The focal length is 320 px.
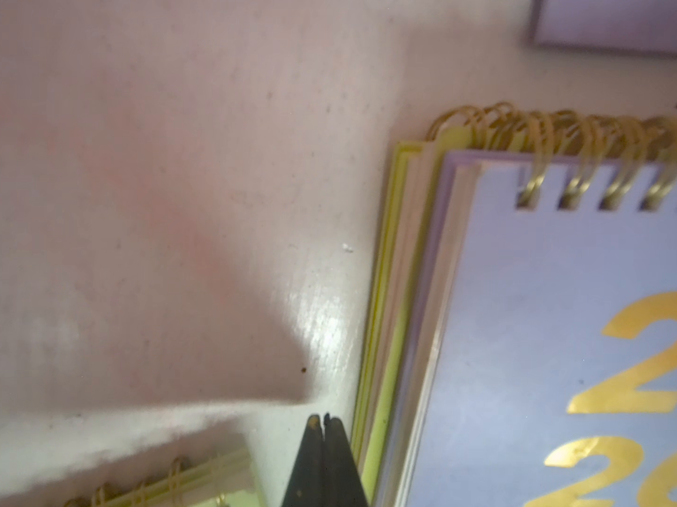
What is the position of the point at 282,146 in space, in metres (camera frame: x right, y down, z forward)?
(-0.013, -0.022, 0.068)

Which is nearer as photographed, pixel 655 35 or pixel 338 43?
pixel 338 43

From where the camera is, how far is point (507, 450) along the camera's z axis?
0.319 ft

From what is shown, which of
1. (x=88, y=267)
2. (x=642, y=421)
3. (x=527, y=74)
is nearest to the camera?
(x=88, y=267)

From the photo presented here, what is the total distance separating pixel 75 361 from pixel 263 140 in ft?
0.21

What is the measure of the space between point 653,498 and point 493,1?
177 millimetres

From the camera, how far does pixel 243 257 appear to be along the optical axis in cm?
7.5

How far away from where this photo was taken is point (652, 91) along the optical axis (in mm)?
103

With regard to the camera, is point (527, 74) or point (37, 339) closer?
point (37, 339)

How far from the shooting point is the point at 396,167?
7.9 cm

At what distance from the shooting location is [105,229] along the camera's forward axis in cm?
6.1

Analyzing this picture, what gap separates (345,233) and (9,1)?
0.07 meters

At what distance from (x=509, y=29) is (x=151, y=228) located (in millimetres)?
92

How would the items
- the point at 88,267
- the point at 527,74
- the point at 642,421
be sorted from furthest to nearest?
the point at 642,421 > the point at 527,74 > the point at 88,267

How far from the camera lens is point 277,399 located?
0.10m

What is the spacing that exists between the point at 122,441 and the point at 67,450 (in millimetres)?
12

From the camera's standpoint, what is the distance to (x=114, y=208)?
0.197 feet

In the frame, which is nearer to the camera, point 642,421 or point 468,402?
point 468,402

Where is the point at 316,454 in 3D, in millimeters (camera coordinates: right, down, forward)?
(-6, 46, 77)

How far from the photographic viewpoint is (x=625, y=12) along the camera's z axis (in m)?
0.09

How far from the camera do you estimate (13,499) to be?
0.245 ft

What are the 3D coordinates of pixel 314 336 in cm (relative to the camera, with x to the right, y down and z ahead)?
(-0.7, 2.3, 9.3)

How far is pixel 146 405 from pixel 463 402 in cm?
8.3
